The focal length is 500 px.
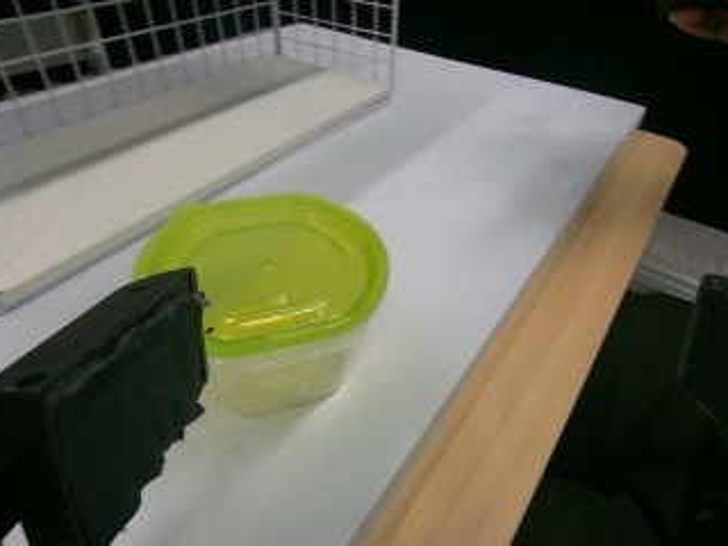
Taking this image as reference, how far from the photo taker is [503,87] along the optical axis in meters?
0.567

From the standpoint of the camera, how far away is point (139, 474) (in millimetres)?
71

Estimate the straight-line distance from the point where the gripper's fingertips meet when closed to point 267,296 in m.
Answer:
0.105

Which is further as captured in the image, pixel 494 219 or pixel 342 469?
pixel 494 219

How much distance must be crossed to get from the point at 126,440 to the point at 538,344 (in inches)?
10.34

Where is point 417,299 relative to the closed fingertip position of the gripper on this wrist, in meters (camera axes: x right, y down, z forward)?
(0.015, 0.008, 0.177)

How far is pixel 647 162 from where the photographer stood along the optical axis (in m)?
0.482

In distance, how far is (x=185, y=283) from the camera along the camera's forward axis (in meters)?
0.085

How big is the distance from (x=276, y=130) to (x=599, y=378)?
0.322 metres

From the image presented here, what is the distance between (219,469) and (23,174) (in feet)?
0.889

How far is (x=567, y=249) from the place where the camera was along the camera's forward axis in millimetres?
365

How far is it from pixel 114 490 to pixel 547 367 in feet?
0.836

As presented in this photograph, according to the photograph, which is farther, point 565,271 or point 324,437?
point 565,271

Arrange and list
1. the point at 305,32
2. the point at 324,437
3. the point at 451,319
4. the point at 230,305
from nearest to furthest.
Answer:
1. the point at 230,305
2. the point at 324,437
3. the point at 451,319
4. the point at 305,32

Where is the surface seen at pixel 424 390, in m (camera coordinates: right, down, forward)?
(0.030, 0.057, 0.239)

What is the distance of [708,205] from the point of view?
1178mm

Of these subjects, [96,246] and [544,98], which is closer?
[96,246]

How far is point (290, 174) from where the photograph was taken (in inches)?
15.51

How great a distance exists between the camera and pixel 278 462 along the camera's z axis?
21.0cm

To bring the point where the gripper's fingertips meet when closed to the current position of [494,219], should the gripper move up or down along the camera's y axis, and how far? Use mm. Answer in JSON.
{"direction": "up", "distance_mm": 47}

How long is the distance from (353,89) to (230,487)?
40.8cm

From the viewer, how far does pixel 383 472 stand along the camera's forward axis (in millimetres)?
207

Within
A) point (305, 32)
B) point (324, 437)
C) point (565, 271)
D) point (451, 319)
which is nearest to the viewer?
point (324, 437)

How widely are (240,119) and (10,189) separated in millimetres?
178

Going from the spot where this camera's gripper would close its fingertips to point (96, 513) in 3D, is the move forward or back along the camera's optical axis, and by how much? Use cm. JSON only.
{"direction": "back", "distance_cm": 5.0}

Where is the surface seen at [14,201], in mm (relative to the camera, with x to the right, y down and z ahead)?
(-221, -46, 327)

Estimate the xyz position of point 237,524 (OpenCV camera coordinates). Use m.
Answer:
(-0.048, 0.096, 0.190)
